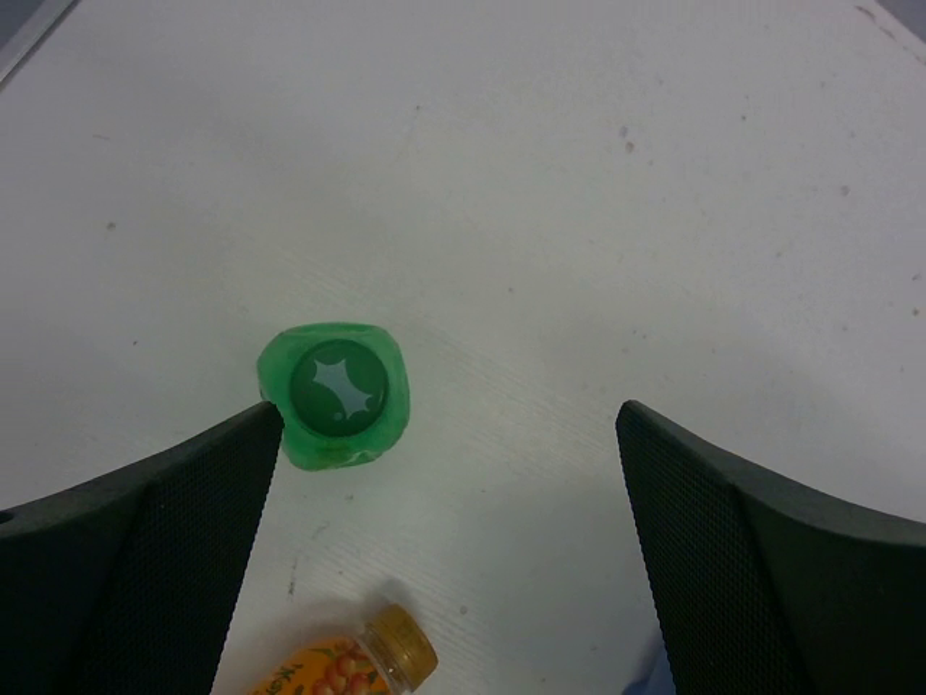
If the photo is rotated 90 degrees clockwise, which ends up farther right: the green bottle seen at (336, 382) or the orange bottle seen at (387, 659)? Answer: the green bottle
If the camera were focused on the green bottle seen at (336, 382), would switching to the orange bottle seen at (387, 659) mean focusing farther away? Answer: yes
